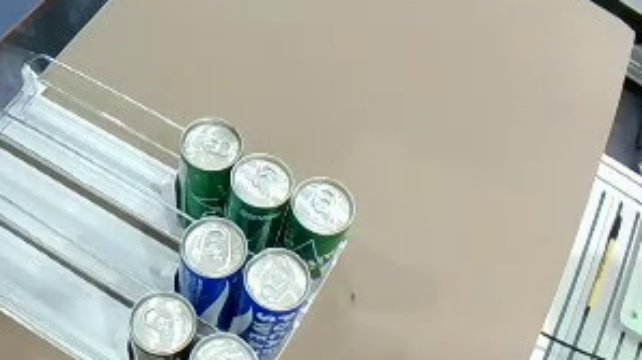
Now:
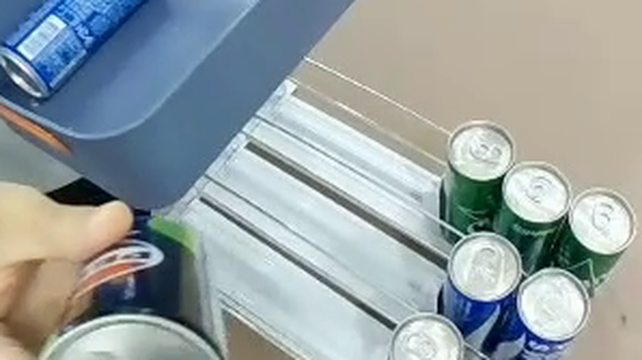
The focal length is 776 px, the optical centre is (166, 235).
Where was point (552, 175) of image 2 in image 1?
[277, 166]
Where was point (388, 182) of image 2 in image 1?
[131, 176]
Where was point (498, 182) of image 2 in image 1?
[227, 172]
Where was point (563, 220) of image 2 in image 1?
[287, 206]
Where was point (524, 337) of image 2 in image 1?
[252, 310]
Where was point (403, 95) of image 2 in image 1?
[147, 96]
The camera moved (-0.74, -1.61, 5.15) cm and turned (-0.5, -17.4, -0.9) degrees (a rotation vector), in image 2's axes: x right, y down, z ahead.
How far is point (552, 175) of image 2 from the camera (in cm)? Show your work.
In image 1: (277, 166)
Lens distortion: too large to triangulate
Depth by eye ≈ 52.1 cm
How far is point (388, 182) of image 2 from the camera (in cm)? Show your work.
In image 1: (131, 176)
Lens distortion: too large to triangulate
Depth by eye ≈ 70.0 cm
